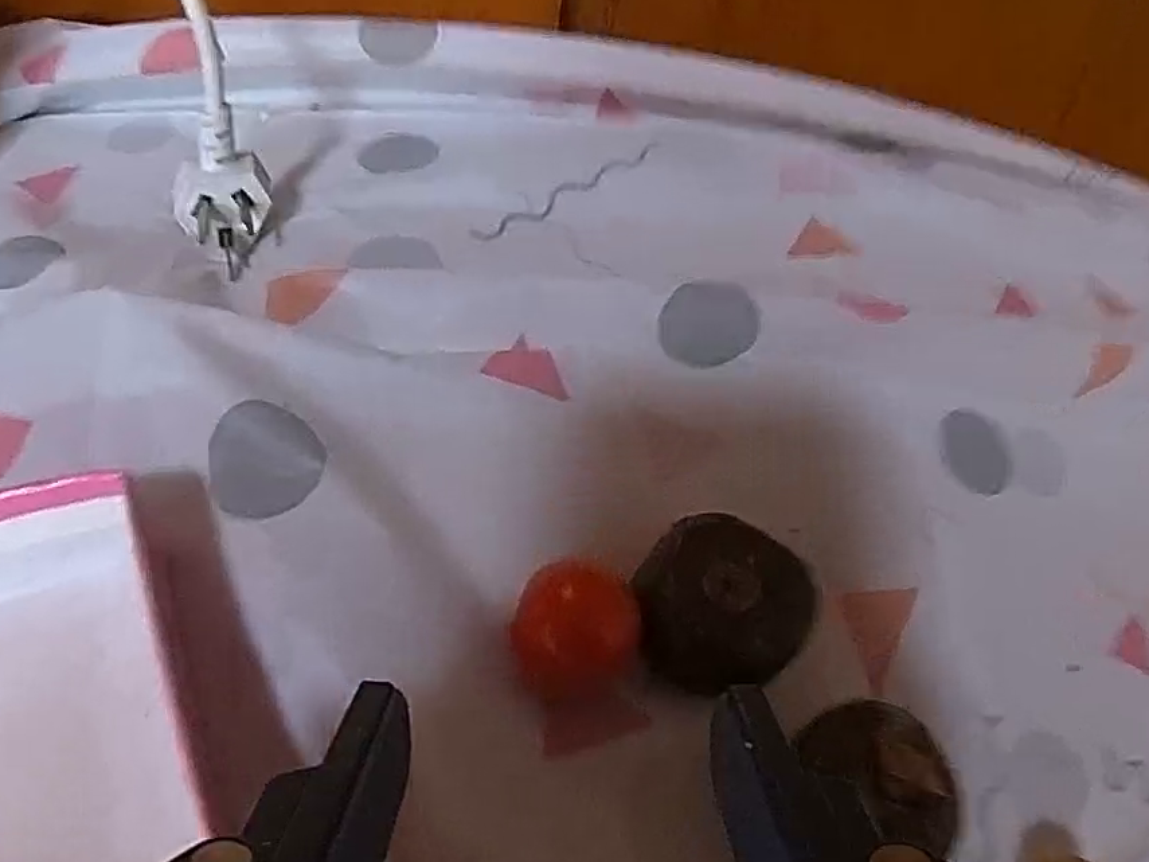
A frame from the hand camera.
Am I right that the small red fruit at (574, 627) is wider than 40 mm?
no

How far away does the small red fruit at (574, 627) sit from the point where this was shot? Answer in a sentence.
The camera sees the small red fruit at (574, 627) at a depth of 16.4 cm.

